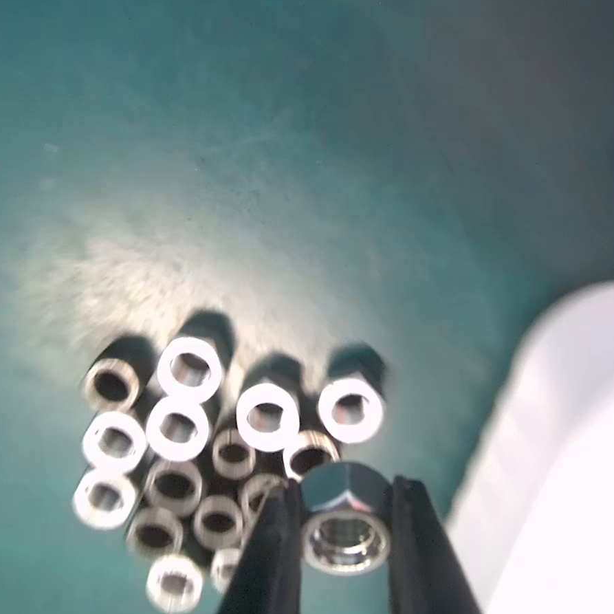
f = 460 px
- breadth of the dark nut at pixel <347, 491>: 0.015m
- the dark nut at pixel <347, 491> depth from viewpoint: 0.082m
